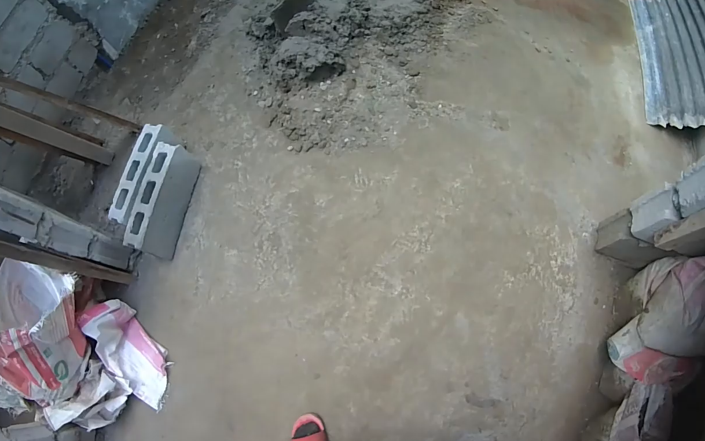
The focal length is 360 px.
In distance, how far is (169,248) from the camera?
3.990ft

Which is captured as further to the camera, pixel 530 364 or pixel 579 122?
pixel 579 122

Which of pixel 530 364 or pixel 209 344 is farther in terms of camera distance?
pixel 209 344

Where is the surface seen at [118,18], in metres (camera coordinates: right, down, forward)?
(-1.432, -1.324, 1.622)

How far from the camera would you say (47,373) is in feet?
2.782

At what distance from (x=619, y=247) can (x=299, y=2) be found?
1529 mm

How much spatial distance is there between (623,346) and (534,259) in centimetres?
43.1

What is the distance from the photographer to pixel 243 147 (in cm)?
132.5

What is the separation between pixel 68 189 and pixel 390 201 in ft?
5.534

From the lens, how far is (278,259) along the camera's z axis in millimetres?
1182

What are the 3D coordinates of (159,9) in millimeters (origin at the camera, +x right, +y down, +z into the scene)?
(-1245, -1455, 1823)

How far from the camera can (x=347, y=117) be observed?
1250mm

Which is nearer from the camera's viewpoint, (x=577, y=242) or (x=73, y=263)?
(x=73, y=263)

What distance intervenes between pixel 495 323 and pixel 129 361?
1345 mm

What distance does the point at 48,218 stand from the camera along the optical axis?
2.601 ft

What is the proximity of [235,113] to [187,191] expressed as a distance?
0.387 m

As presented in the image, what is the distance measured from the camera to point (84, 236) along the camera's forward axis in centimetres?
95.9

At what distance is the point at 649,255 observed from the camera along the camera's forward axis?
827mm

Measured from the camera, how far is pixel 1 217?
60.2cm

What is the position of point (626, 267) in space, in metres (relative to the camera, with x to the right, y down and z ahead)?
(0.975, 0.143, 0.972)

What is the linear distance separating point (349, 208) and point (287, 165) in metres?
0.292
